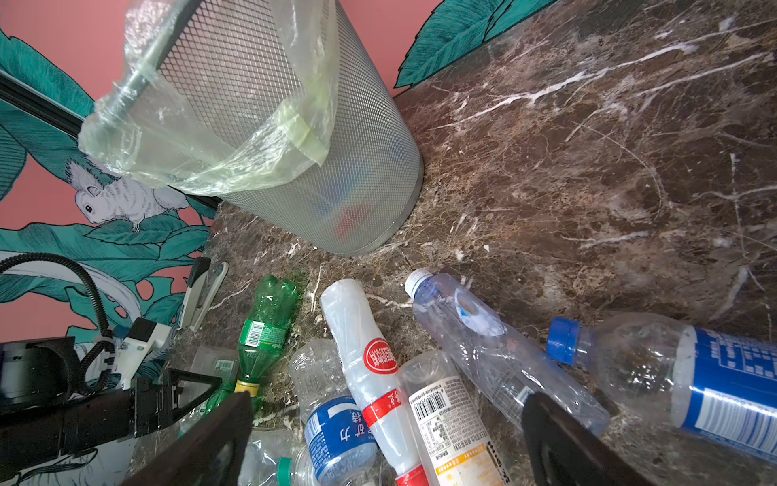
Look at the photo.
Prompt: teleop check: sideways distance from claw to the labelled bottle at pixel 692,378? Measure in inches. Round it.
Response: 7 in to the right

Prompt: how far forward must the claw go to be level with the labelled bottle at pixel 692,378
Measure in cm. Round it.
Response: 4 cm

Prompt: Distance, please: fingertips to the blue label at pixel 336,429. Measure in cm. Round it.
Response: 20 cm

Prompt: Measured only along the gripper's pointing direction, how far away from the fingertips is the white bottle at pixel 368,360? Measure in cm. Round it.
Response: 14 cm

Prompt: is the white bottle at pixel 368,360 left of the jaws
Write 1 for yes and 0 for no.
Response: 1

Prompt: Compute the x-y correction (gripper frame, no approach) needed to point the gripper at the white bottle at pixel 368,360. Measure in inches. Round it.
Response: 1 in to the left / 5 in down

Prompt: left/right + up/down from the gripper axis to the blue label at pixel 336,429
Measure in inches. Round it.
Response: 2 in to the left / 7 in down

